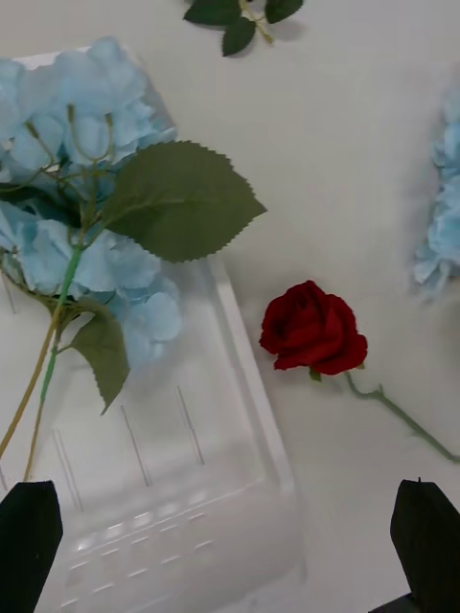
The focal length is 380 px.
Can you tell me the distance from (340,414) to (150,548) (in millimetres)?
212

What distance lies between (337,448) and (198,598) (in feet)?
0.610

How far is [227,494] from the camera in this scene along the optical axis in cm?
34.2

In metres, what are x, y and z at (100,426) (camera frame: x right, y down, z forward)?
(-0.110, 0.104, 0.324)

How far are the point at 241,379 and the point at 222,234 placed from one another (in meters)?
0.139

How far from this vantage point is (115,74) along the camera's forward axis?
9.41 inches

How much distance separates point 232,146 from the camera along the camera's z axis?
375mm

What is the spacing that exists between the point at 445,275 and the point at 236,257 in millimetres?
210

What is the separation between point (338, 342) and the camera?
1.040 feet

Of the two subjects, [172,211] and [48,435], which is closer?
[172,211]

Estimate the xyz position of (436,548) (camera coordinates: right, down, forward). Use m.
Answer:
(0.048, 0.055, 0.085)

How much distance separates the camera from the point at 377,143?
1.320ft

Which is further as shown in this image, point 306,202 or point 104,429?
point 306,202

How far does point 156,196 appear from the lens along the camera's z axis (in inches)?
9.88

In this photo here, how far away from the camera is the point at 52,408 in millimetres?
318

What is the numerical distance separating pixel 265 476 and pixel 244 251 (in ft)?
0.703

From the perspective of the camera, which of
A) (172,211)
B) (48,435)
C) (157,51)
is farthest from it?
(157,51)

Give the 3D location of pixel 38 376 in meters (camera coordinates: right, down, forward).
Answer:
(-0.161, 0.060, 0.318)

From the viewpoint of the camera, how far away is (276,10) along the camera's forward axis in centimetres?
38.0

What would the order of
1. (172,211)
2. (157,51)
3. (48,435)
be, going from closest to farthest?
(172,211), (48,435), (157,51)

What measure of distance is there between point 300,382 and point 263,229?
155 millimetres

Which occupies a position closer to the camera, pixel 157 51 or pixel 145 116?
pixel 145 116

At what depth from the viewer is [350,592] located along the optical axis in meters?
0.360
